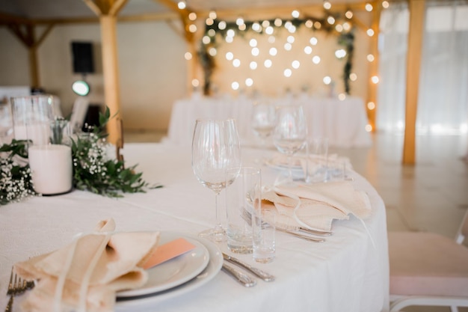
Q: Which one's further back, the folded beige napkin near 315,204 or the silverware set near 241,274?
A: the folded beige napkin
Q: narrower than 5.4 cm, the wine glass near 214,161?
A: no
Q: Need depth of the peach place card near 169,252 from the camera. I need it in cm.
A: 95.4 cm
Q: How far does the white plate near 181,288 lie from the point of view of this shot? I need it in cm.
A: 87.9 cm
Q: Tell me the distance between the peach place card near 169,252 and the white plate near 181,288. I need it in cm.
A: 8.9 cm
